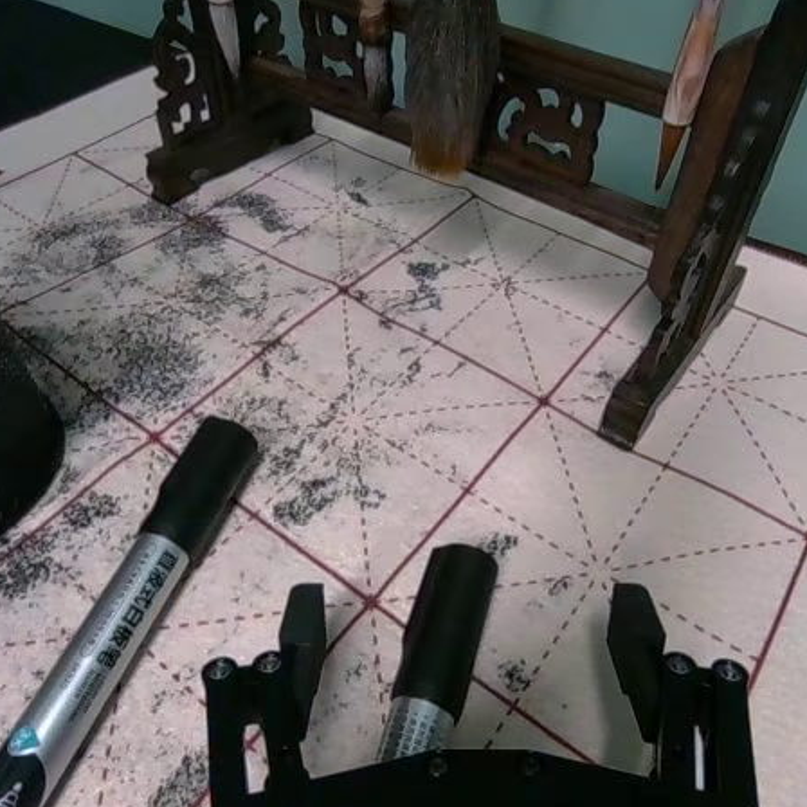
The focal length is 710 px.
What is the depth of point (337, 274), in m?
0.311
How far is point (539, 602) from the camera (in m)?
0.209
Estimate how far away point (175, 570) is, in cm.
20.3
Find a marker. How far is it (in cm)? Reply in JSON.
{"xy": [200, 489], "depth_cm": 21.5}
